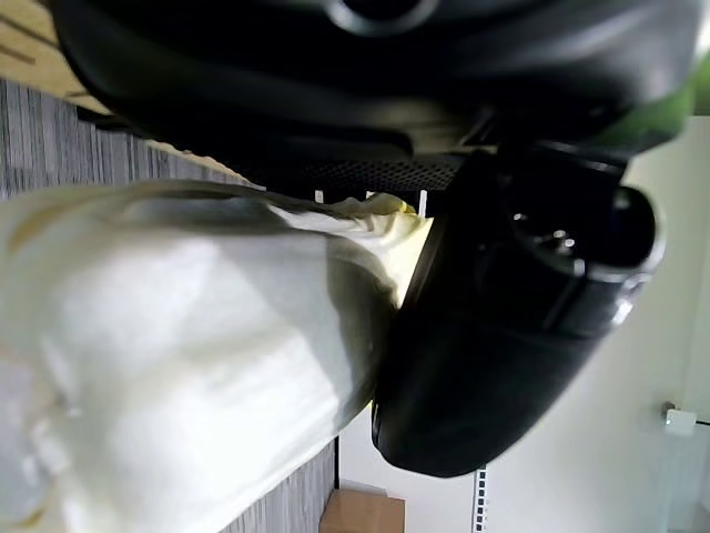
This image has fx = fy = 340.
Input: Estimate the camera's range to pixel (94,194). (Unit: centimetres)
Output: 7.4
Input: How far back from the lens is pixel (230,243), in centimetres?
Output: 7.0
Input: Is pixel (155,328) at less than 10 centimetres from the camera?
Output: Yes
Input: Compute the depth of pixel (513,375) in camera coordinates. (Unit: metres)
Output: 0.058
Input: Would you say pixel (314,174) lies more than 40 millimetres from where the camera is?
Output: Yes
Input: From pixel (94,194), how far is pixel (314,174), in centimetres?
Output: 4.8
